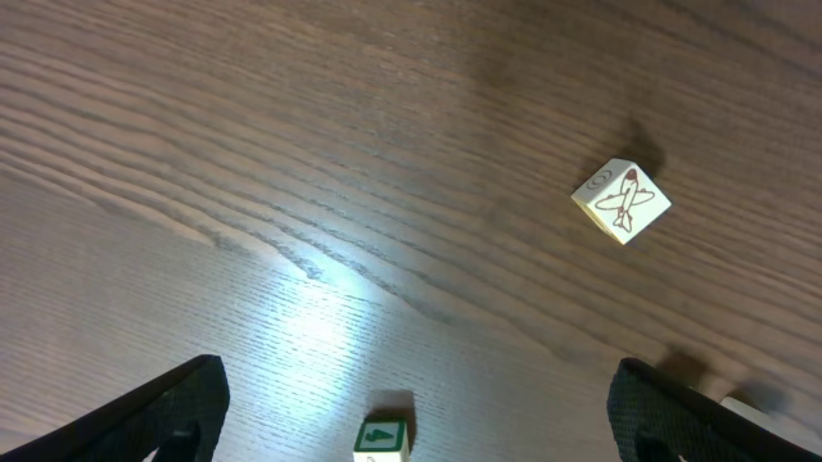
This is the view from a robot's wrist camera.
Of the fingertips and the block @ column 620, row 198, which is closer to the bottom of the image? The fingertips are closer to the bottom edge than the block @ column 620, row 198.
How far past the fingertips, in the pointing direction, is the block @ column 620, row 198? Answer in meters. 0.121 m in the pointing direction.
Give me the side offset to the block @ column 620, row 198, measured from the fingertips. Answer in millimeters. It comes to 103 mm right.
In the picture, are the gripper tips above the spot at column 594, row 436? Yes.
